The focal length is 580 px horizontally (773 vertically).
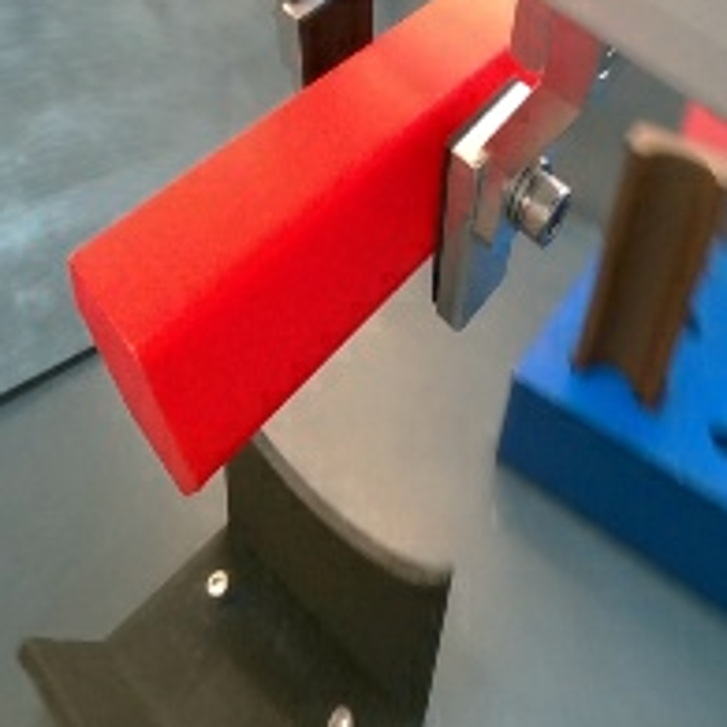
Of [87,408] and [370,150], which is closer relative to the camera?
[370,150]

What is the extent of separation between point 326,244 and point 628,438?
236 millimetres

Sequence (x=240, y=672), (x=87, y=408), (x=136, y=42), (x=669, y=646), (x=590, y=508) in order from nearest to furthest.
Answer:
(x=240, y=672) → (x=669, y=646) → (x=590, y=508) → (x=87, y=408) → (x=136, y=42)

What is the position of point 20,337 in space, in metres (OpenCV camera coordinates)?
(-0.209, -0.012, 0.355)

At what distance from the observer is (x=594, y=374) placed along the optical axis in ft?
1.073

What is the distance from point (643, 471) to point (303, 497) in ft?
0.569

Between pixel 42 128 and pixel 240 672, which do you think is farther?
pixel 42 128

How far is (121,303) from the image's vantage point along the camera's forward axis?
9.9cm

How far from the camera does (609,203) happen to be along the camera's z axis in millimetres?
542

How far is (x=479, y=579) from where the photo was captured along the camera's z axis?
29.8 centimetres

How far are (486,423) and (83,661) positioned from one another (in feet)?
0.793

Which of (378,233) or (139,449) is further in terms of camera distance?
(139,449)

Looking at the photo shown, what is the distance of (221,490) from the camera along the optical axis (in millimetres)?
320

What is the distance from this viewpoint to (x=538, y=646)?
0.277 m

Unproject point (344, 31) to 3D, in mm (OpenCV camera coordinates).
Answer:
(-5, -66, 151)

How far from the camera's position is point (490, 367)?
0.408 meters

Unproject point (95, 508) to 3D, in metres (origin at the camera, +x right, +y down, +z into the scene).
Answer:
(-0.140, 0.057, 0.306)

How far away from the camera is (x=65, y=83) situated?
401mm

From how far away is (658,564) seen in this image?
0.307 meters

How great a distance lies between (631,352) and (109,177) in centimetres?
35.1

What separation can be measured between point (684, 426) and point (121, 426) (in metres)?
0.315

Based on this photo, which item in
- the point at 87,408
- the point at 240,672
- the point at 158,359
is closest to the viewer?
the point at 158,359

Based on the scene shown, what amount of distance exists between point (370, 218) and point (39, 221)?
1.092 ft
